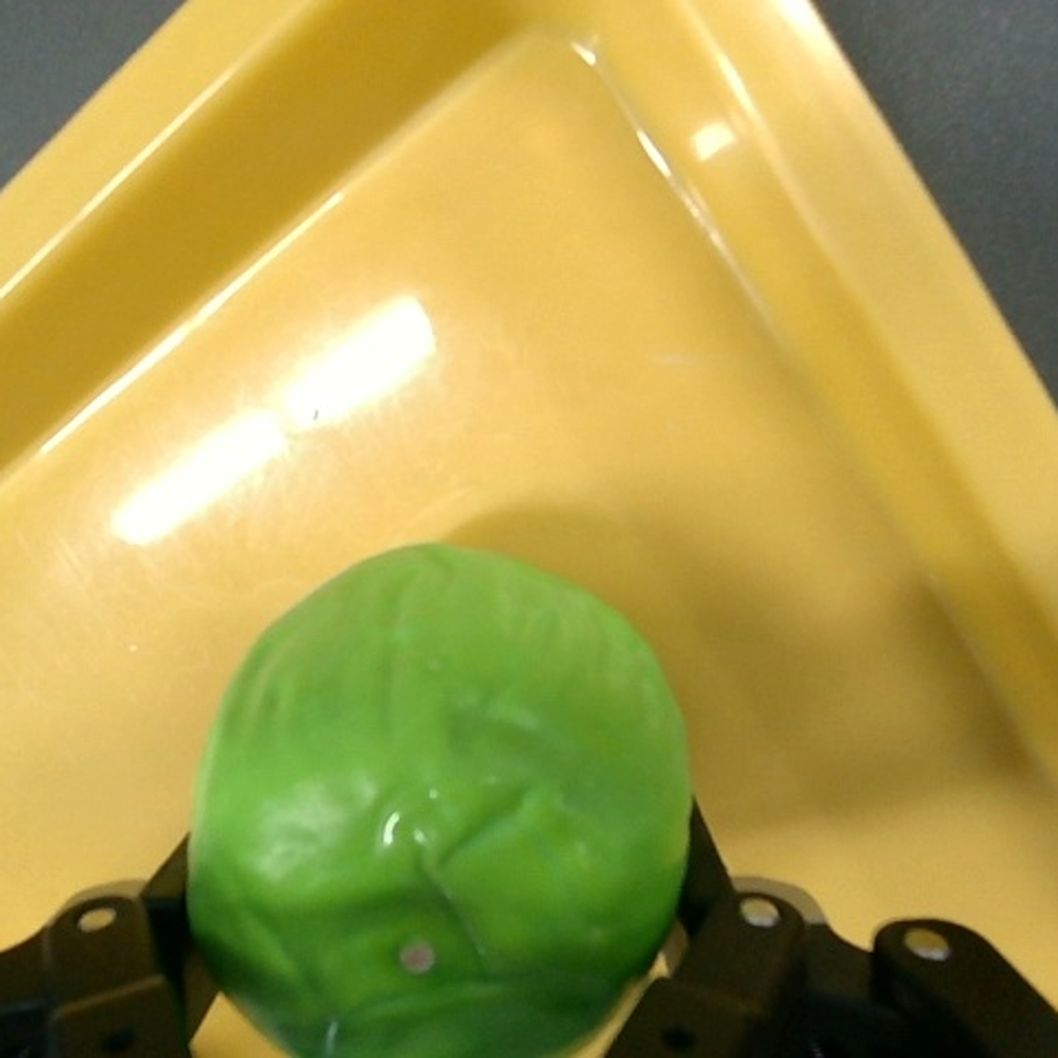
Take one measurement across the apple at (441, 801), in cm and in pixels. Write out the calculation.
Physical span ≈ 6.2 cm
Edges: (195, 801), (693, 801)
Span in pixels = 693 - 195 = 498 px
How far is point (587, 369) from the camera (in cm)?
15.3
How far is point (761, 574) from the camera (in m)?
0.154
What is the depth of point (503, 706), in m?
0.097
